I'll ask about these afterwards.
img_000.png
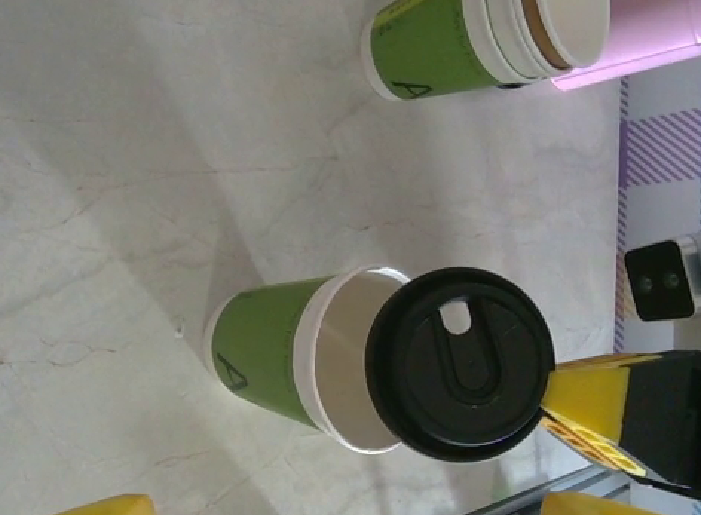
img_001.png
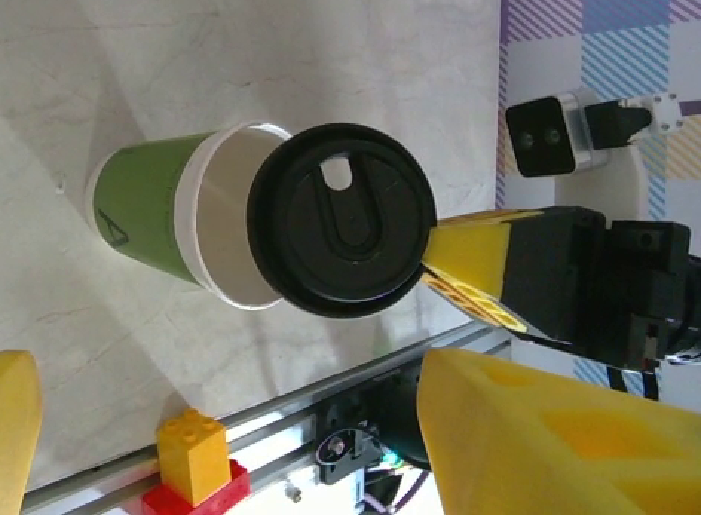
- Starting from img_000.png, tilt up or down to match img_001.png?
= down
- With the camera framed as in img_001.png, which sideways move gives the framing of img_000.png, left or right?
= left
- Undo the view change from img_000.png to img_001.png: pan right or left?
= left
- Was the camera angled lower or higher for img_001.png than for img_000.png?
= lower
